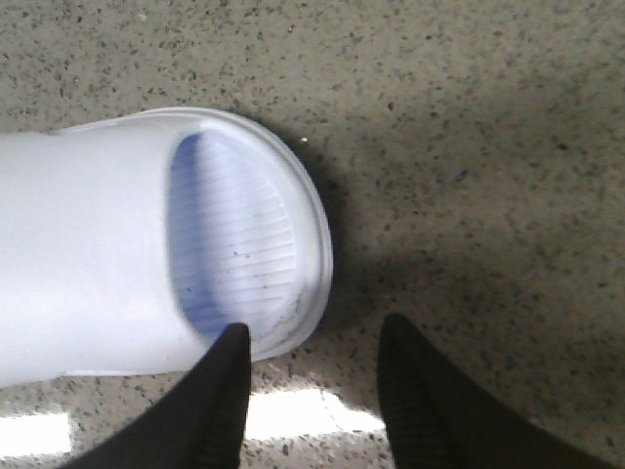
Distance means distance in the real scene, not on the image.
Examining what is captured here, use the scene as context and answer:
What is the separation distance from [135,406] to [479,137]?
168 mm

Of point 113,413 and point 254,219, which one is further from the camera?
point 113,413

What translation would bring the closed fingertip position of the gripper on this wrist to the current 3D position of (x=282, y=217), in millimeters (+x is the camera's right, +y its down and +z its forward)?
(-12, -34, 46)

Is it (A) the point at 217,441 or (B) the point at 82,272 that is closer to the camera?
(A) the point at 217,441

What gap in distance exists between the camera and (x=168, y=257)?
0.152 m

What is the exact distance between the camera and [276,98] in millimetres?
196

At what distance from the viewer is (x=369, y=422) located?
0.170m

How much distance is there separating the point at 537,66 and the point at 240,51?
11.6 cm

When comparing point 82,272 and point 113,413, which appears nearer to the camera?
point 82,272

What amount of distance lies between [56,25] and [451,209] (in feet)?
0.656

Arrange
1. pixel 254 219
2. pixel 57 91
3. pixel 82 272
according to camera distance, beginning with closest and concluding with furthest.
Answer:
pixel 82 272, pixel 254 219, pixel 57 91

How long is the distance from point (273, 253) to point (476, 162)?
0.262 ft

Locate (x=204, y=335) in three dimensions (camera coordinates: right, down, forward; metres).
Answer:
(-0.036, 0.036, 0.154)

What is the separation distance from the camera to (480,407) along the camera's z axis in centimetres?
7.5

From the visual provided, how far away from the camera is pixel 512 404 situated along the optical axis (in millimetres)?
160

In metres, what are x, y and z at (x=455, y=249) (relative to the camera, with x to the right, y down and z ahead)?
(0.050, 0.009, 0.171)

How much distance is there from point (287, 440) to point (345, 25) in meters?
0.161

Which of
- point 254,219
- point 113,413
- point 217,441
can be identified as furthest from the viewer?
point 113,413

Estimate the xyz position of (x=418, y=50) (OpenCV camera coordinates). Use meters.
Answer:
(0.039, -0.067, 0.185)

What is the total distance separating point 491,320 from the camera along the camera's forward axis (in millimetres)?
165

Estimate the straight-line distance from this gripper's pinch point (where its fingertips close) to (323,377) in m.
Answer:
0.064

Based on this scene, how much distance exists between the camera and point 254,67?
0.200 metres

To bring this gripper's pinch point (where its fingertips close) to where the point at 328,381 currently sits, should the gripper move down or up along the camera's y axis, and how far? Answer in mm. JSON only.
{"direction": "down", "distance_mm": 26}

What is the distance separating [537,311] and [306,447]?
0.094 metres

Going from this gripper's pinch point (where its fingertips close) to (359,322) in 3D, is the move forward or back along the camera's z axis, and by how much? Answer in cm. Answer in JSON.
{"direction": "forward", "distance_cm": 5.9}

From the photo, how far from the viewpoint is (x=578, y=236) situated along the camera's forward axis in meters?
0.163

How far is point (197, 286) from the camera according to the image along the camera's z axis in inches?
6.34
